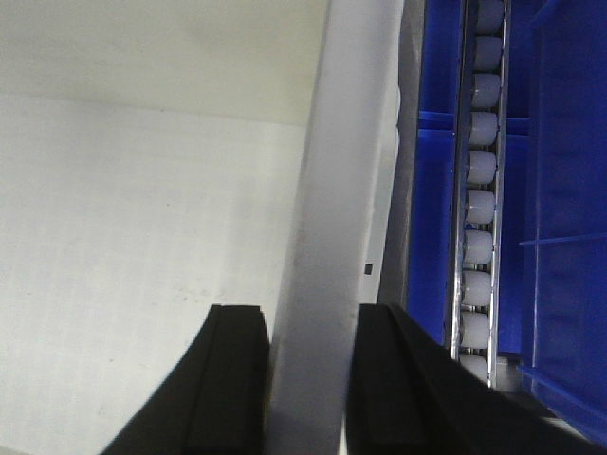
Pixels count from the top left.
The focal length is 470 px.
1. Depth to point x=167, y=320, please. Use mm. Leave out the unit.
328
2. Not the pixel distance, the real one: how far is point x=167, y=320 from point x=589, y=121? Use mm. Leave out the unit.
322
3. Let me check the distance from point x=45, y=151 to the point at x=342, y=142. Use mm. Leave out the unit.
327
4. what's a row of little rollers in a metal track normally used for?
letting things slide or roll along easily
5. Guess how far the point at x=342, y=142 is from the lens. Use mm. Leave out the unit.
103
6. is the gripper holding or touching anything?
it looks like it's at a long, blurry grey bar, but it's hard to tell if it's gripping it
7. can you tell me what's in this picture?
a close-up of a pale flat surface with a long blurry grey bar across it, a metal track of small grey rollers and blue plastic panels on the right, and black gripper parts at the bottom.
